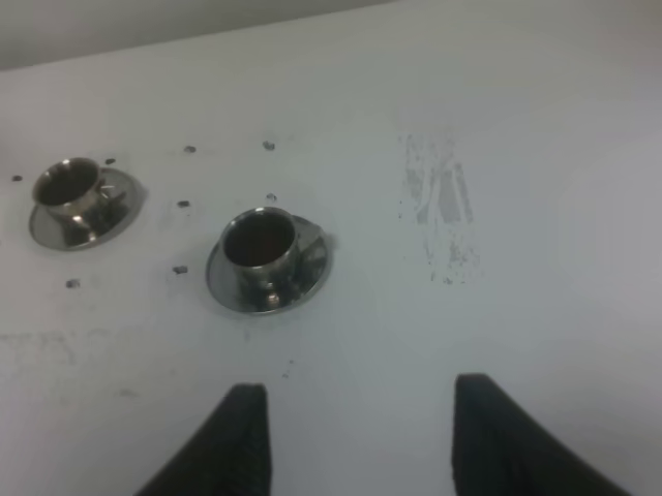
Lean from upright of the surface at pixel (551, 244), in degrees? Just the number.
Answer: 90
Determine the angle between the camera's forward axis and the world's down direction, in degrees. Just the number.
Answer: 41
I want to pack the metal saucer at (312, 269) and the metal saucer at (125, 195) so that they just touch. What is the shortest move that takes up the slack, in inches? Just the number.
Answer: 3.8
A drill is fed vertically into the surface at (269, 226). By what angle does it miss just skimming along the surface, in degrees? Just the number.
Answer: 61
